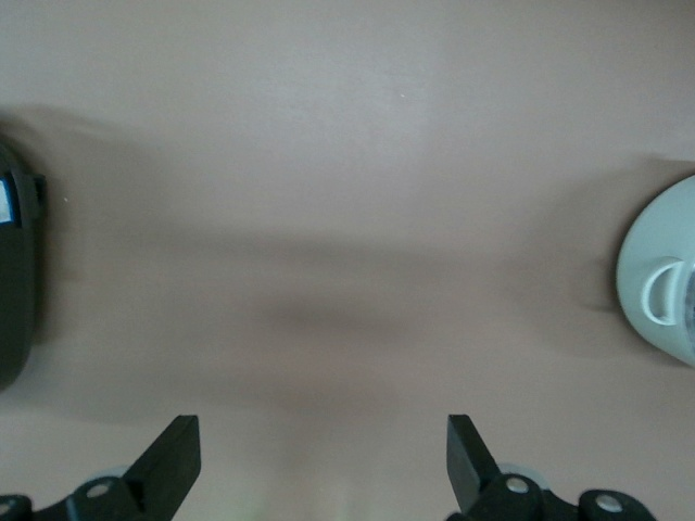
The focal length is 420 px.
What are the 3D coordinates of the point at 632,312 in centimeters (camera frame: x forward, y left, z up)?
(52.1, -35.2, -5.9)

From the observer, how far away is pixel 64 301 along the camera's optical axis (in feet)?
1.830

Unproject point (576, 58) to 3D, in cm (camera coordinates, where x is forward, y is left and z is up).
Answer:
(49.6, -26.8, 24.7)

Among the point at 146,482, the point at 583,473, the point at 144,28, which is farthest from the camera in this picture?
the point at 583,473

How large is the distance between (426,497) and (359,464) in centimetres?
11.9

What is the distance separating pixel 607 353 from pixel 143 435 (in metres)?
0.672

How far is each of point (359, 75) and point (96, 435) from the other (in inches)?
24.26

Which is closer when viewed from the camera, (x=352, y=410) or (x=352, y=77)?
(x=352, y=77)

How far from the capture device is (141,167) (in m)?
0.520

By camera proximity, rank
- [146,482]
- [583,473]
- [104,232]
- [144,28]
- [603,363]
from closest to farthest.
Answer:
[146,482], [144,28], [104,232], [603,363], [583,473]

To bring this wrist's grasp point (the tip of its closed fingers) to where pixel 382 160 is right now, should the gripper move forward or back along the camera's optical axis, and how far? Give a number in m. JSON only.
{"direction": "forward", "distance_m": 0.357}

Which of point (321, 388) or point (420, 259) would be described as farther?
point (321, 388)

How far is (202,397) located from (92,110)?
398mm

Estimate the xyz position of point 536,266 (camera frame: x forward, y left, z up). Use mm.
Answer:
(554, -246, -2)

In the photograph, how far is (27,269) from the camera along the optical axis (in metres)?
0.493

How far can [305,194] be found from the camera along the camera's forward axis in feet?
1.736

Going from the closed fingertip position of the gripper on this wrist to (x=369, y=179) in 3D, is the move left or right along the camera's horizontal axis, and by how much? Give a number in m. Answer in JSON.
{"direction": "right", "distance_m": 0.034}

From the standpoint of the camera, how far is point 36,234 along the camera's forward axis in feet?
1.761

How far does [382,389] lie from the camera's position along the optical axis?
0.592 m

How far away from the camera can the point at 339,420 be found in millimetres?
603

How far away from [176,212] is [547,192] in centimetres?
47.3

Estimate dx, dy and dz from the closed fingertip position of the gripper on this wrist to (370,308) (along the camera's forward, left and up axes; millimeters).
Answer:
(400, -37, 4)

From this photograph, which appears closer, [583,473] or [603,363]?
[603,363]

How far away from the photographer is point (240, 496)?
630 mm

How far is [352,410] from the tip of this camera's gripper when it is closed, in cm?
45.9

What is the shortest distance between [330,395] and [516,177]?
38.4 centimetres

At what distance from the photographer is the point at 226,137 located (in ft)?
1.682
